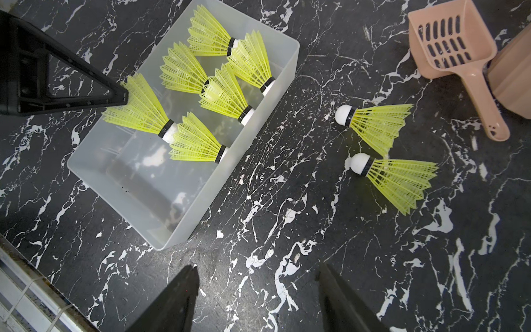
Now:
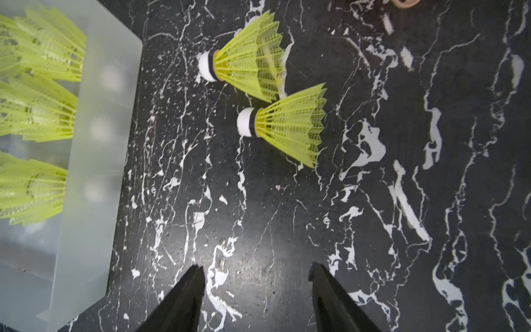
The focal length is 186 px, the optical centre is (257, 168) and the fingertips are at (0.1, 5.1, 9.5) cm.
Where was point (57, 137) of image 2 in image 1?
[221, 111]
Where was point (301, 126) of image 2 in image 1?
[418, 183]
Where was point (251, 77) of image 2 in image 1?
[386, 136]
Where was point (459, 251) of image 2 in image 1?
[493, 330]
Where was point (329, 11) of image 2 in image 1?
[435, 117]
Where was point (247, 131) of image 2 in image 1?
[360, 168]
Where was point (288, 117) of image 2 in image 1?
[407, 174]
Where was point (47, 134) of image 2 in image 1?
[215, 106]
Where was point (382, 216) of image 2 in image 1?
[438, 275]
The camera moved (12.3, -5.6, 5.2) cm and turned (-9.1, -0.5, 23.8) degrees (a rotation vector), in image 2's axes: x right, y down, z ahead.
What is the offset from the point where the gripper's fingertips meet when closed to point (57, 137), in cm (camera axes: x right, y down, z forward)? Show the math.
In image 1: (221, 111)
Lens distortion: small
Without the rotation = (221, 111) rotated by (9.1, 0.5, -23.8) degrees = (193, 99)
Shift in x = 193 − 57 = 136 px
Pixels from centre = 193 − 257 = -64 px
Depth = (focal length × move right − pixels from centre × move ahead) / shift = (186 × 12.3 − (-64) × 5.2) / 136 = (2287.8 − (-332.8)) / 136 = 2620.6 / 136 = 19.3 cm
Right of the camera ≈ -20.8 cm
Down from the camera ≈ -3.0 cm
From the fingertips = (right, down, depth) − fingertips = (-20.8, -3.0, 19.3) − (0.1, 5.1, 9.5) = (-20.9, -8.1, 9.8) cm
Would closing now pinch that exact spot? no
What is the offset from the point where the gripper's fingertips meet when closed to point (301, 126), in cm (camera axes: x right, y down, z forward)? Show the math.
In image 1: (418, 183)
Lens distortion: small
Without the rotation = (418, 183) rotated by (9.1, 0.5, -23.8) degrees = (411, 85)
Shift in x = 411 − 301 = 110 px
Pixels from centre = 411 − 257 = 154 px
Depth = (focal length × move right − pixels from centre × move ahead) / shift = (186 × 12.3 − 154 × 5.2) / 110 = (2287.8 − 800.8) / 110 = 1487 / 110 = 13.5 cm
Right of the camera ≈ 3.1 cm
Down from the camera ≈ -2.8 cm
From the fingertips = (right, down, depth) − fingertips = (3.1, -2.8, 13.5) − (0.1, 5.1, 9.5) = (3.0, -7.9, 4.0) cm
Would closing now pinch that exact spot? no
